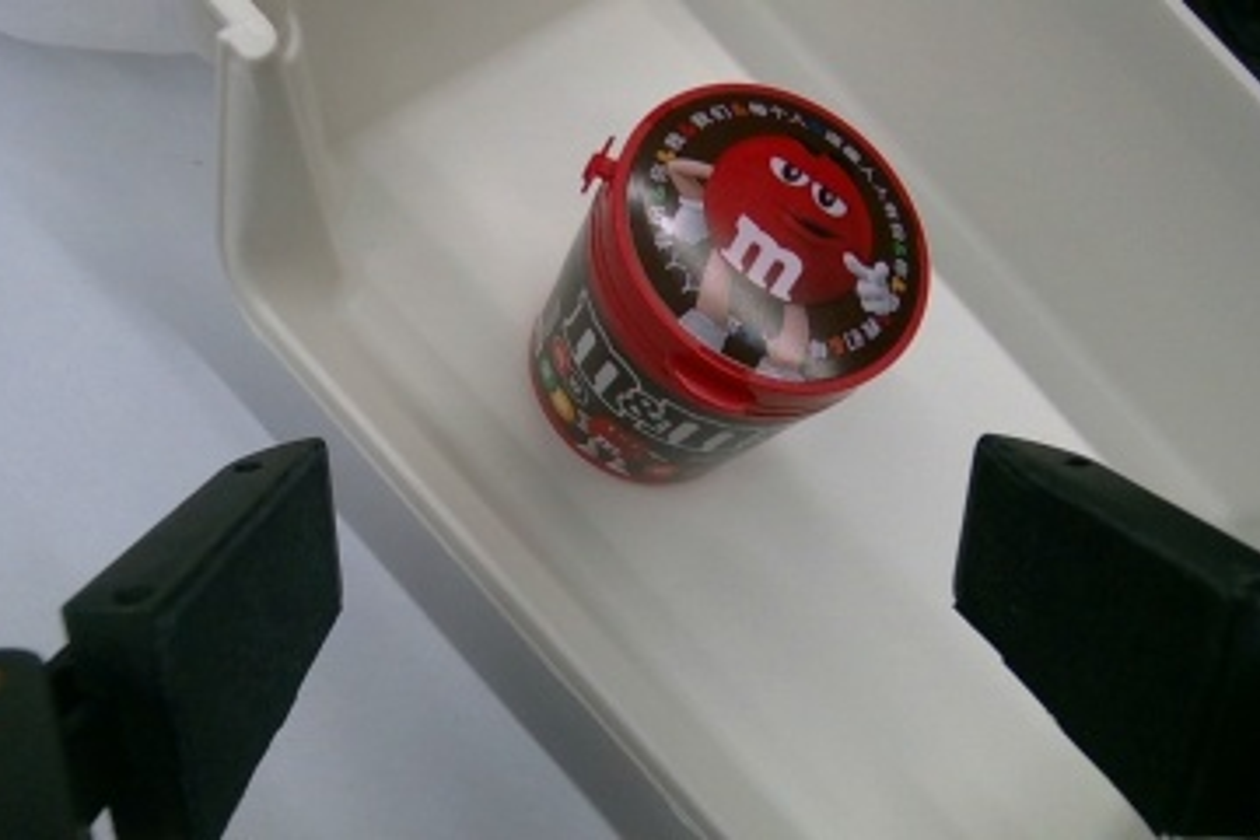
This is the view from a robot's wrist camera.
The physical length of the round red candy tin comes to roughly 9.0 centimeters.
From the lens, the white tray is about 19.8 centimeters away.
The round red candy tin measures 5.9 centimeters across.
